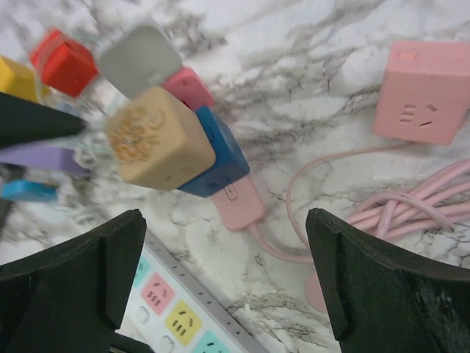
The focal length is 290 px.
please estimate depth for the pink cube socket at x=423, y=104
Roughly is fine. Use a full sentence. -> In camera coordinates, the pink cube socket at x=423, y=104 has a depth of 212 millimeters.
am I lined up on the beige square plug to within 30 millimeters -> No.
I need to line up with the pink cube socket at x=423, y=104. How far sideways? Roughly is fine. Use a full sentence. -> The lateral move that lines the hand up with the pink cube socket at x=423, y=104 is 146 millimeters right.
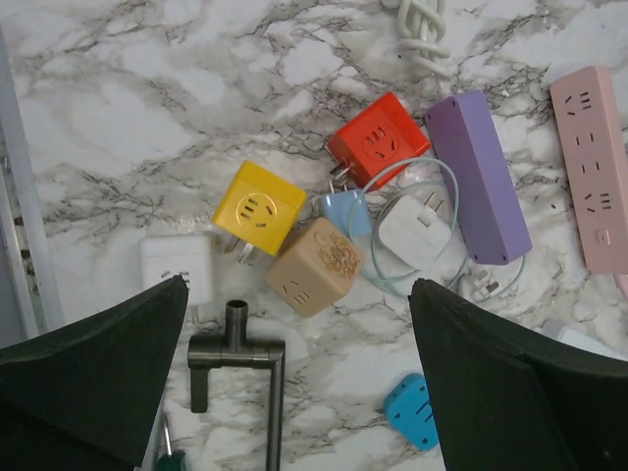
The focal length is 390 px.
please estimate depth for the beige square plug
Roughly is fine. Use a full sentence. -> In camera coordinates, the beige square plug has a depth of 297 millimeters.
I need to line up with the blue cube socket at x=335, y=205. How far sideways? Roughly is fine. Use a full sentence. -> The lateral move that lines the hand up with the blue cube socket at x=335, y=205 is 23 millimeters right.
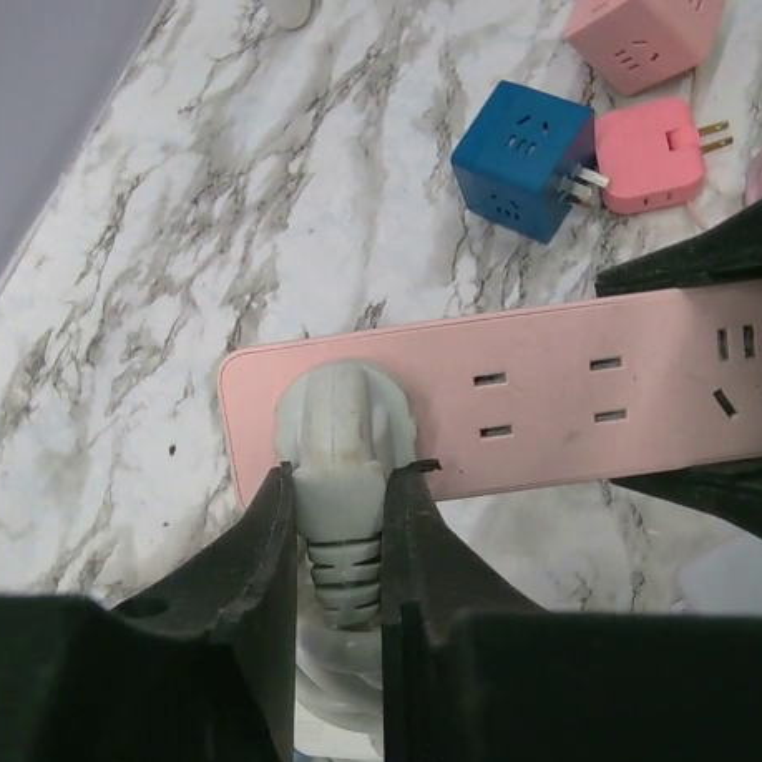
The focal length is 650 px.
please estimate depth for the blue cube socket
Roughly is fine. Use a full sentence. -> In camera coordinates, the blue cube socket has a depth of 354 millimeters.
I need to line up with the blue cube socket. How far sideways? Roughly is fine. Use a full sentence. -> The lateral move that lines the hand up with the blue cube socket is 88 millimeters right.
